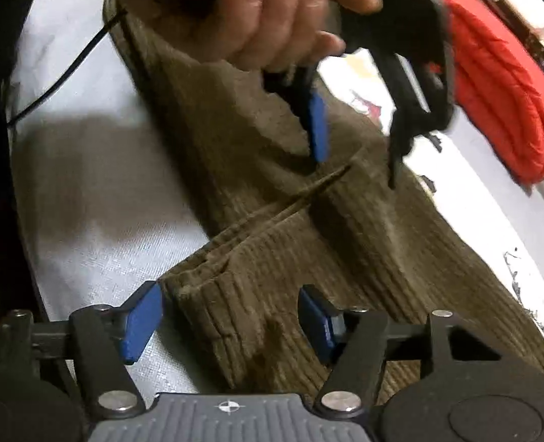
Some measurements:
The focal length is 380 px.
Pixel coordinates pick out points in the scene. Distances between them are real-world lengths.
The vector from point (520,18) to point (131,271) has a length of 41.0 inches.
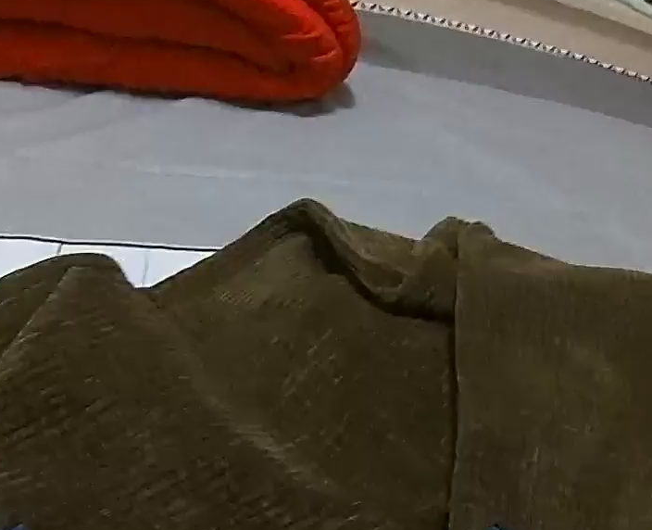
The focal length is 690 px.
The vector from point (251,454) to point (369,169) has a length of 15.7 inches.
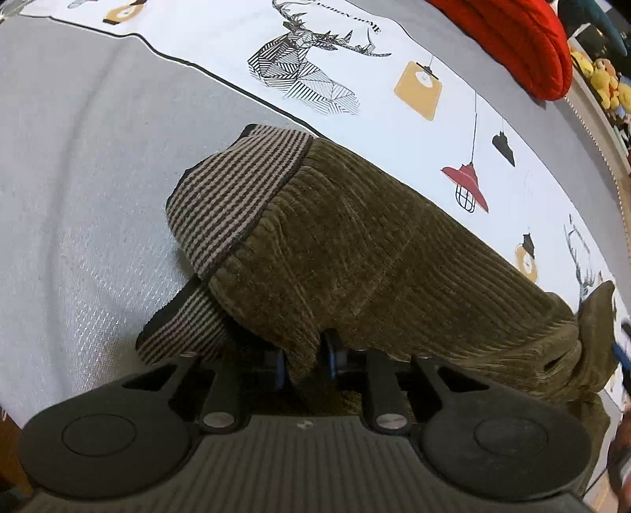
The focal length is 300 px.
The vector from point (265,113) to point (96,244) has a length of 6.6 inches.
